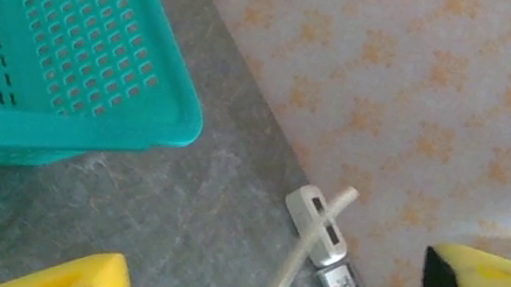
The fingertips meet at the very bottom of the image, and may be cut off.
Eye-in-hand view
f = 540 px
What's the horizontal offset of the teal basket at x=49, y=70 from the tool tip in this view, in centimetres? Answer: left 16.2
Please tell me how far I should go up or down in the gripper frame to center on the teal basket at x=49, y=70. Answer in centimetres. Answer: down 8.8
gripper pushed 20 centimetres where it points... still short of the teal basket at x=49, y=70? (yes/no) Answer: yes
